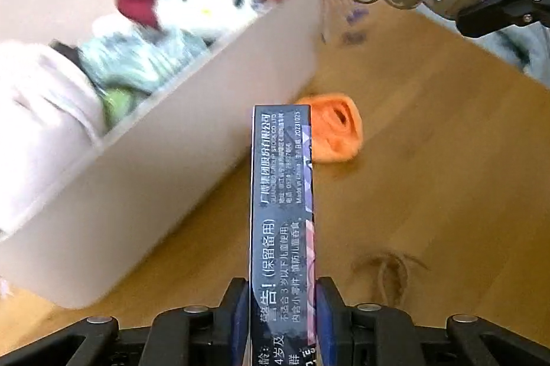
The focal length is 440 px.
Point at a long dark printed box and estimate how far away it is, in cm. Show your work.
Location: (282, 211)
Edges: (249, 258), (314, 258)
Apparent span = 314 - 249 = 65 px
Actual span ≈ 2.0 cm
Depth = focal length * actual span / apparent span = 440 * 2.0 / 65 = 13.5 cm
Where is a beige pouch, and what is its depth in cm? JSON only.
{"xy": [12, 116], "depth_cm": 15.9}
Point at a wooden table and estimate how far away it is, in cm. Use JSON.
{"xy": [520, 211], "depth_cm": 31.8}
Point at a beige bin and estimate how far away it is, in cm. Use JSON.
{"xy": [189, 152], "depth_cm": 24.9}
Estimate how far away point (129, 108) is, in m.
0.216
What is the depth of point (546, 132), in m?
0.363
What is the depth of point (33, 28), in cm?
30.9
